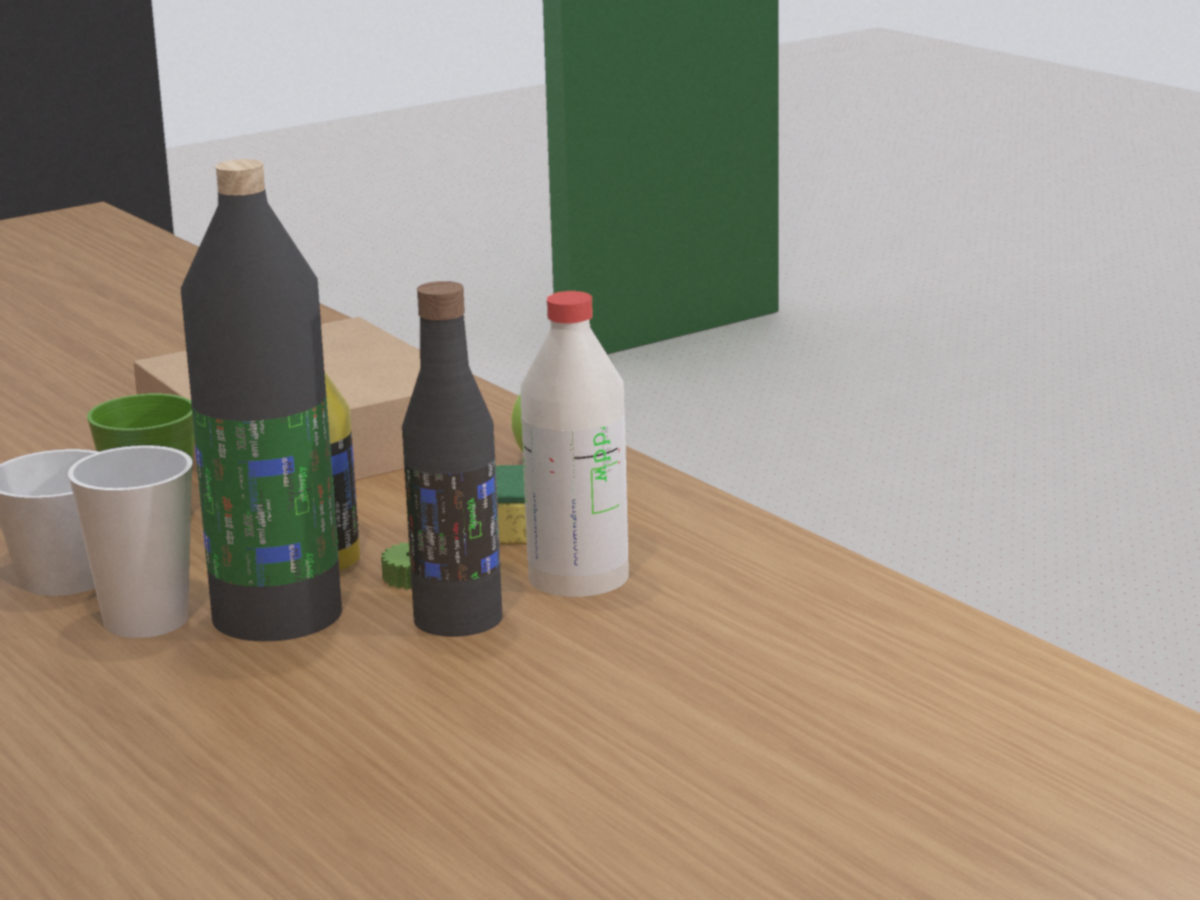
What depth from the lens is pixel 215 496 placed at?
152.1cm

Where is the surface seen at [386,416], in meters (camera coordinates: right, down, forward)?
(-0.165, -0.026, 1.815)

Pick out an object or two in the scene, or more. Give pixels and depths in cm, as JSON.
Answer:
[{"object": "cup", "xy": [44, 523], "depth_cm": 159.6}]

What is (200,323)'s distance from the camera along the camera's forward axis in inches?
58.23

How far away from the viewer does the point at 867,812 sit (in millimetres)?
1313

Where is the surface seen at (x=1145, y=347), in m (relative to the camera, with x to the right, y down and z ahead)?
(1.080, -0.203, 4.639)

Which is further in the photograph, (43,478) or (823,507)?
(823,507)

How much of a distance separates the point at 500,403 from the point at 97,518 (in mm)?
522

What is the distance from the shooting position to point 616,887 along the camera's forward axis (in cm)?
124.6

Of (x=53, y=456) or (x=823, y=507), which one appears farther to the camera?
(x=823, y=507)

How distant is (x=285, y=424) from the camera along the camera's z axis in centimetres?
149.9

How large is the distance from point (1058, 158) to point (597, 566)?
15.570 ft

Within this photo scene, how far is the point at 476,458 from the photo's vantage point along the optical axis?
4.949 ft

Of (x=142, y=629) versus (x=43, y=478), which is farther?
(x=43, y=478)

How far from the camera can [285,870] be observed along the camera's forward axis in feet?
4.174

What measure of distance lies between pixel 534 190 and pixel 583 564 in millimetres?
4423

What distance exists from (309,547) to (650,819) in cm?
34.3

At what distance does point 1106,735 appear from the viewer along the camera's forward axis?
139.1 cm
